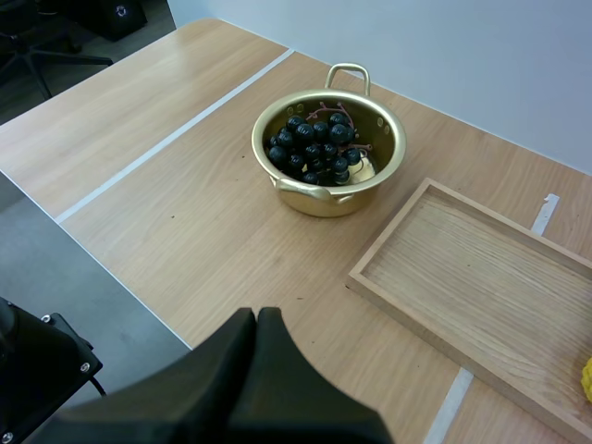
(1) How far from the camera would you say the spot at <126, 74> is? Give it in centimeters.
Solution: 58.7
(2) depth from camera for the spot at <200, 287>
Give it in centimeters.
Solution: 36.9
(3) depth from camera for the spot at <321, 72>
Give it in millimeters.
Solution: 575
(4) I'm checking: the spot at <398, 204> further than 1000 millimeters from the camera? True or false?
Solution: false
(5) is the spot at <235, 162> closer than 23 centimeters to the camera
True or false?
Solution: false
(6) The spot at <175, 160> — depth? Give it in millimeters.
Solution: 472
